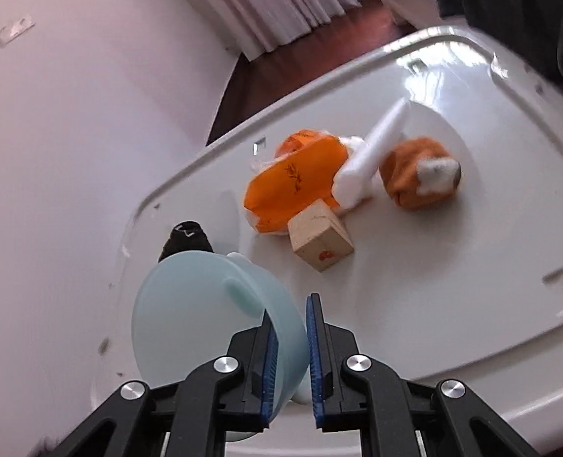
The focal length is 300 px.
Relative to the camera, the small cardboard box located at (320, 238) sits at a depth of 216 mm.
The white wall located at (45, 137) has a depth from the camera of 604 mm.
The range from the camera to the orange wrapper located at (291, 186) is 261 mm.
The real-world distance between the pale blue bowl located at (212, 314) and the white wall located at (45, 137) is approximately 830 mm.
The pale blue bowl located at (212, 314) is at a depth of 116 mm.
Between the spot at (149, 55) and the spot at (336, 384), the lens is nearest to the spot at (336, 384).
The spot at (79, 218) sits 659 mm from the camera.
